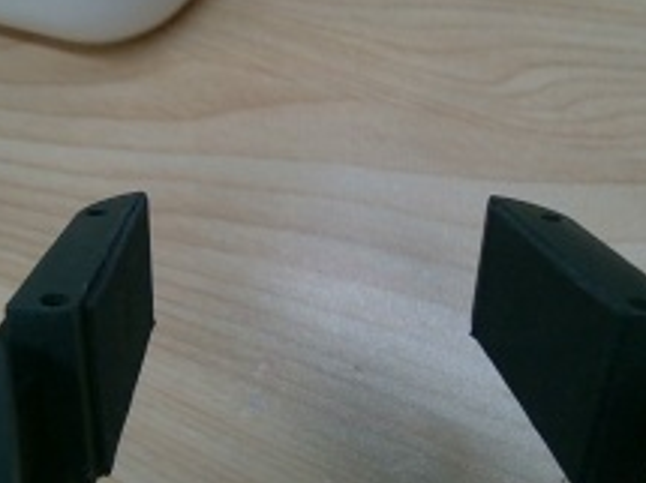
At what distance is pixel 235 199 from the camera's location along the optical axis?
6.51 inches

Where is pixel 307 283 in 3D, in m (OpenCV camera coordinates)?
(-0.004, 0.010, 0.151)

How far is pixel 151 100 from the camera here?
186mm

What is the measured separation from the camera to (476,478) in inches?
5.00

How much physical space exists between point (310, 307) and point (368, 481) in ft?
0.127

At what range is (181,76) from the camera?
19.0cm

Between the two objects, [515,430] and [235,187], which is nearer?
[515,430]

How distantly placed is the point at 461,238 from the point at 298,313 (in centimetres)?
4.1

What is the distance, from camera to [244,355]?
5.65 inches

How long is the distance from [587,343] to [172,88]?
144mm

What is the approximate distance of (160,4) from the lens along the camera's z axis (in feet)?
0.608

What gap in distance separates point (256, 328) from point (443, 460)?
0.155 ft

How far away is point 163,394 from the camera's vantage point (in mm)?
141

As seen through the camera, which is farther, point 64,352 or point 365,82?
point 365,82

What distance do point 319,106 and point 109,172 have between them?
6.0 cm

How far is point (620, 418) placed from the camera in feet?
0.255

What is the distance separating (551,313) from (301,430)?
65 millimetres

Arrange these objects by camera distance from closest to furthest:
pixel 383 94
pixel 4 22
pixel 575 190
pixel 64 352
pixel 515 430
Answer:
pixel 64 352
pixel 515 430
pixel 575 190
pixel 383 94
pixel 4 22

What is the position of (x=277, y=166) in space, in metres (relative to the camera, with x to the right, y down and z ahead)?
(-0.012, -0.020, 0.169)

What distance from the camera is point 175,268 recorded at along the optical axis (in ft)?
0.514

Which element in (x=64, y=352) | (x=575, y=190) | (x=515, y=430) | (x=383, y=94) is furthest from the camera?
(x=383, y=94)

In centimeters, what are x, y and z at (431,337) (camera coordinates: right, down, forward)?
(2.2, 2.0, 14.2)

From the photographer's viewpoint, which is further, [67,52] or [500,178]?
[67,52]
